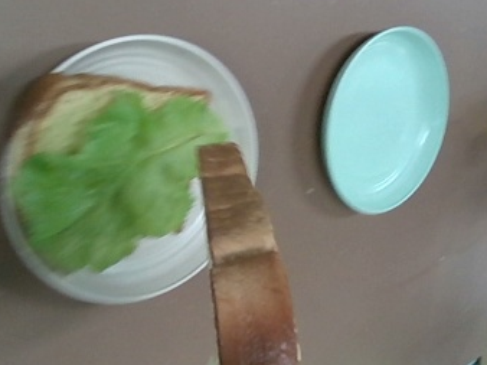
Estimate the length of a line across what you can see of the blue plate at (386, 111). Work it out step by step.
Physical span ~ 19.9 cm
Edges: (386, 31), (386, 211)
Span in pixels = 211 - 31 = 180 px
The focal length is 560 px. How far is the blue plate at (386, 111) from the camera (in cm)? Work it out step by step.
Distance from the camera = focal length * physical span / span in pixels = 560 * 19.9 / 180 = 61.9 cm
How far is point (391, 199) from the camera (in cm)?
64.4
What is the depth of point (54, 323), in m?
0.419
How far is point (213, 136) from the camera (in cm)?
44.4
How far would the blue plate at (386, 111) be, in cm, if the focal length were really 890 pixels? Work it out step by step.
Distance from the camera = focal length * physical span / span in pixels = 890 * 19.9 / 180 = 98.4 cm
